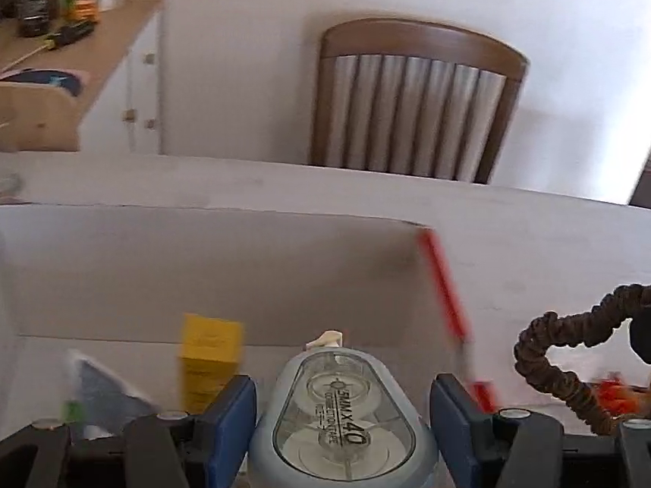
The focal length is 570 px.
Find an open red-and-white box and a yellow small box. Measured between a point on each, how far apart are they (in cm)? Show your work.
Open red-and-white box: at (213, 277), depth: about 34.9 cm
Yellow small box: at (209, 367), depth: about 28.9 cm
Offset in the image plane: about 4.6 cm
Depth offset = 34.9 - 28.9 = 6.0 cm
Distance = sqrt(offset in the image plane^2 + depth offset^2) = sqrt(4.6^2 + 6.0^2) = 7.6 cm
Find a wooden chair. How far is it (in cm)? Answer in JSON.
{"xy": [416, 96], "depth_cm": 118.7}
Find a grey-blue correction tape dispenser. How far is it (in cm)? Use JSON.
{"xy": [342, 451], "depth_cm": 13.2}
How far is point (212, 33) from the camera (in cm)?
110.1
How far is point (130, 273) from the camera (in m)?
0.340
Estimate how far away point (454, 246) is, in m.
0.525
